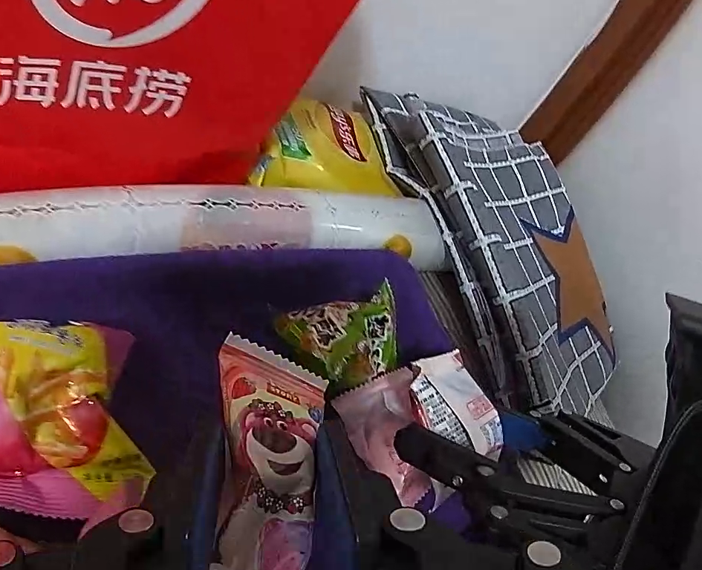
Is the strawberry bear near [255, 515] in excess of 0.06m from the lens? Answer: Yes
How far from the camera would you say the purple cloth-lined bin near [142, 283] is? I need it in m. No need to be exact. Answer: It's 0.20m away.
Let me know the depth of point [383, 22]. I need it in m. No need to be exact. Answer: Close to 0.36m.
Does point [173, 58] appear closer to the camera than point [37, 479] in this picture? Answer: No
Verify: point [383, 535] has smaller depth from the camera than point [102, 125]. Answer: Yes
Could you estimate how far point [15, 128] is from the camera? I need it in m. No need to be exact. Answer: Around 0.17m.
